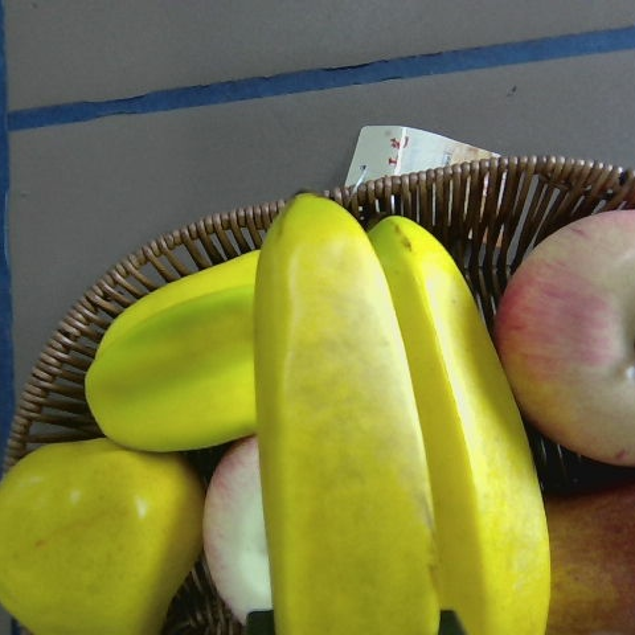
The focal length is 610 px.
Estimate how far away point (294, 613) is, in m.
0.12
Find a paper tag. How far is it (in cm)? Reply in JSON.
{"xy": [388, 151], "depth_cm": 26.9}
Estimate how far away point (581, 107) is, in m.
0.27
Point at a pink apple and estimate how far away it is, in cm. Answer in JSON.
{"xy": [607, 316], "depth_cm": 18.0}
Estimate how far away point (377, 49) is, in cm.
28.1
